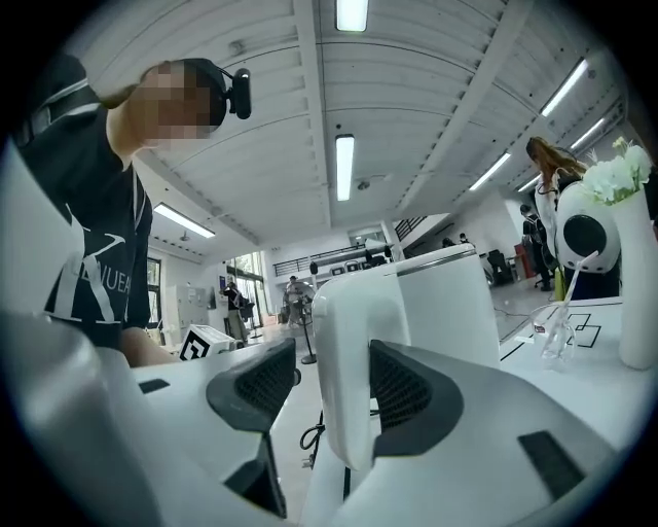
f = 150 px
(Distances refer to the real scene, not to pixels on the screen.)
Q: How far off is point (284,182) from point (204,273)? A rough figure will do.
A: The distance is about 4.0 m.
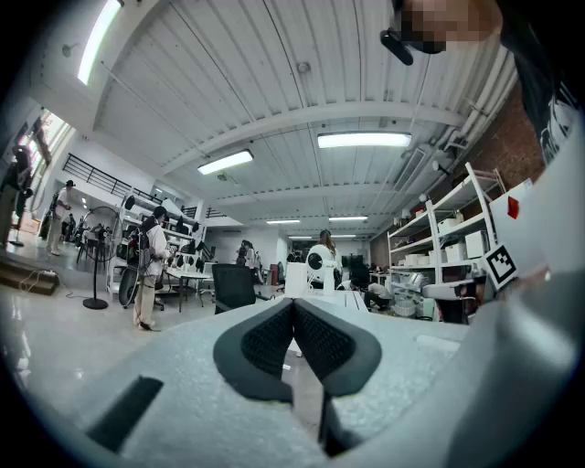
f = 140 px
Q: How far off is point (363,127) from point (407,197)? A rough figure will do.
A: The distance is about 2.8 m.
